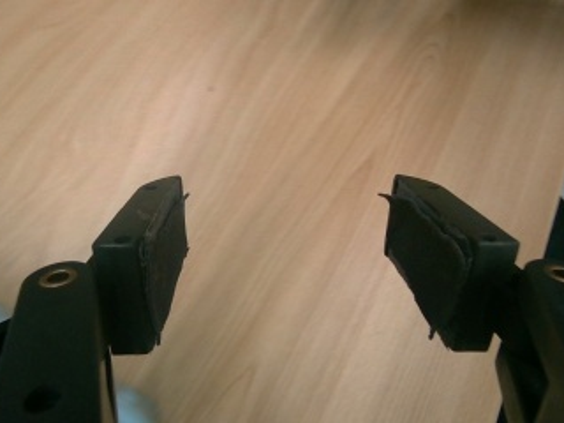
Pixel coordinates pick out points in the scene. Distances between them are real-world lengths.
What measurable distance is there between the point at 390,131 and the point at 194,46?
0.476 ft

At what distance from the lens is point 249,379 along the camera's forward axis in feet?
0.633

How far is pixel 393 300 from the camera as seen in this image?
21.9cm

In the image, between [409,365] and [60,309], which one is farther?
[409,365]

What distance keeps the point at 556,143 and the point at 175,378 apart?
0.292 meters

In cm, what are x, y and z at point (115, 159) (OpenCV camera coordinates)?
(-10.0, -3.1, 22.3)

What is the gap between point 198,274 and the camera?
20.7 centimetres

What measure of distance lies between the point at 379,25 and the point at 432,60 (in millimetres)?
47

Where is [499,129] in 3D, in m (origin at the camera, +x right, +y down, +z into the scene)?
(0.151, -0.057, 0.273)

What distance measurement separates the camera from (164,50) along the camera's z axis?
10.07 inches

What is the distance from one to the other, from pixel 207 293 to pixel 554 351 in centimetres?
16.8

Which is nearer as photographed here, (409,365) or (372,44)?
(409,365)

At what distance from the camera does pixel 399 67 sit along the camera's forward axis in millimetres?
279

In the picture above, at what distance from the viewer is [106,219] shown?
21.0cm

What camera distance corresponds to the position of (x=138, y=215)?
3.11 inches

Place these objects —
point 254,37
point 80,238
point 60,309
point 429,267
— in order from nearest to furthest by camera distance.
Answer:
point 60,309
point 429,267
point 80,238
point 254,37

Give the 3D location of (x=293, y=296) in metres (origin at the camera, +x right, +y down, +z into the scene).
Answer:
(0.006, 0.047, 0.211)

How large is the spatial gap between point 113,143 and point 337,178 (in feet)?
0.455

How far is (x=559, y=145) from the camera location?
0.907 feet

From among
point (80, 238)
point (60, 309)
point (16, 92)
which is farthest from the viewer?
point (16, 92)

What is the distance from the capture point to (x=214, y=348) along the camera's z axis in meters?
0.196

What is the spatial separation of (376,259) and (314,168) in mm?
67
